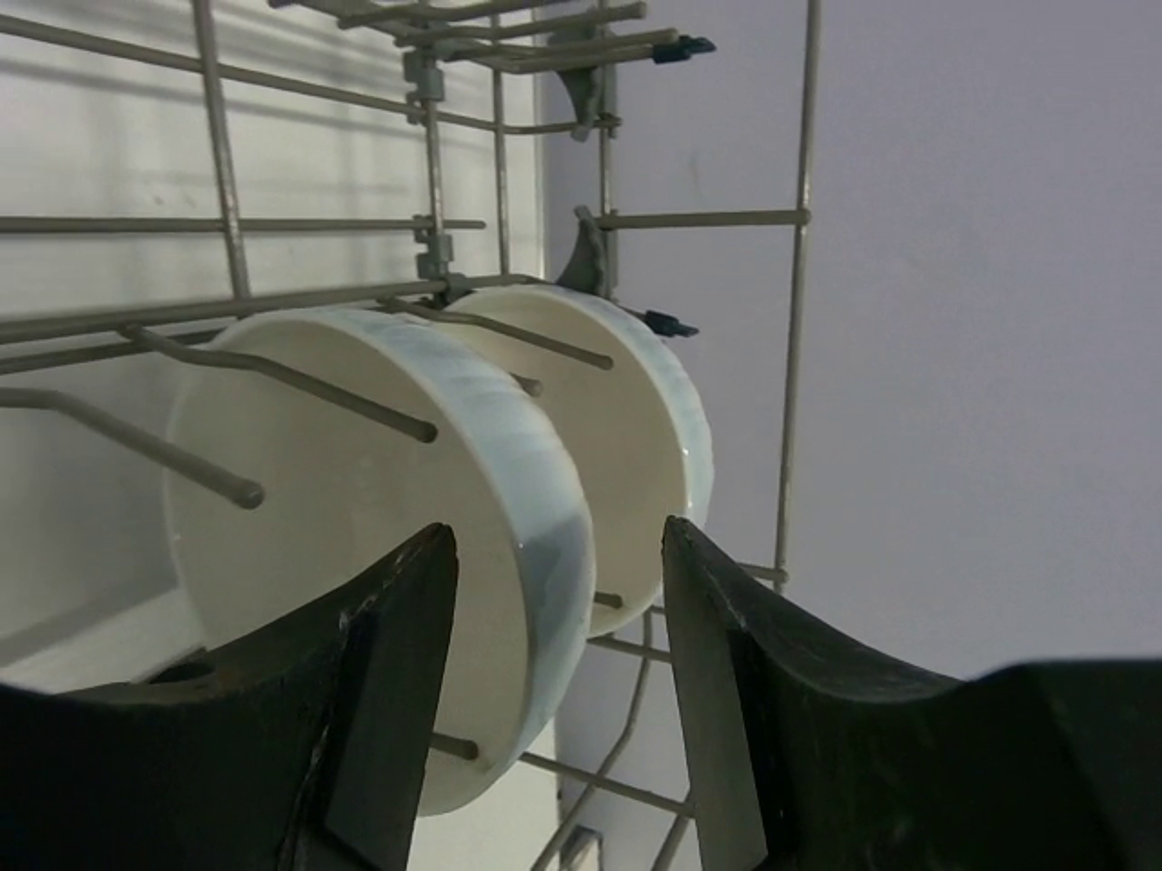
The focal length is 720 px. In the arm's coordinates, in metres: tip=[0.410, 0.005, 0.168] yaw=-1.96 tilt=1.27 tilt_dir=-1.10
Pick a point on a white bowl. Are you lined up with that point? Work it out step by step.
White bowl: pixel (349, 481)
Where the gripper would land if it went straight down: (345, 515)
Offset right in the image ≈ 0.000 m
Offset up in the image ≈ 0.008 m
Image right, in the arm's axes = (cos(yaw), sin(yaw)) = (cos(-1.96), sin(-1.96)) = (-0.379, -0.925)
Image up, in the arm's axes = (-sin(yaw), cos(yaw)) = (0.925, -0.379)
Move = offset right × image right + offset up × image up = 0.000 × (-0.379, -0.925) + 0.008 × (0.925, -0.379) = (0.007, -0.003) m
Target = tip + move = (0.410, 0.005) + (0.007, -0.003) = (0.417, 0.002) m
Distance to move = √(0.007² + (-0.003)²) = 0.008 m
Lined up (within 0.02 m)? 0.008 < 0.02, so yes
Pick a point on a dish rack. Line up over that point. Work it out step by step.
Dish rack: pixel (583, 53)
Where the gripper would land if it went straight down: (345, 515)
Offset right in the image ≈ 0.127 m
Offset up in the image ≈ 0.161 m
Image right, in the arm's axes = (cos(yaw), sin(yaw)) = (cos(-1.96), sin(-1.96)) = (-0.379, -0.925)
Image up, in the arm's axes = (-sin(yaw), cos(yaw)) = (0.925, -0.379)
Move = offset right × image right + offset up × image up = 0.127 × (-0.379, -0.925) + 0.161 × (0.925, -0.379) = (0.101, -0.178) m
Target = tip + move = (0.410, 0.005) + (0.101, -0.178) = (0.511, -0.173) m
Distance to move = √(0.101² + (-0.178)²) = 0.205 m
Lined up to begin with (within 0.02 m)? 0.205 ≥ 0.02, so no
